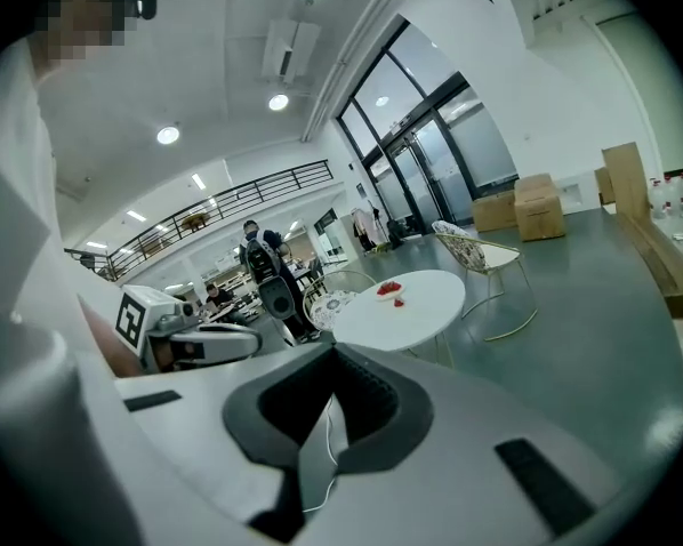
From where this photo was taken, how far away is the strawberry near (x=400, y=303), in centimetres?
57.1
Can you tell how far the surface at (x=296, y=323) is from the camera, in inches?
79.6
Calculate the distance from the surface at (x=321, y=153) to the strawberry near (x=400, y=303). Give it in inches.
258.6
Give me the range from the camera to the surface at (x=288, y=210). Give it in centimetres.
481.3
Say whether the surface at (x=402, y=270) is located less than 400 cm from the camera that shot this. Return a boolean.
True
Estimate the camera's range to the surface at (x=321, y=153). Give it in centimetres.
537.3
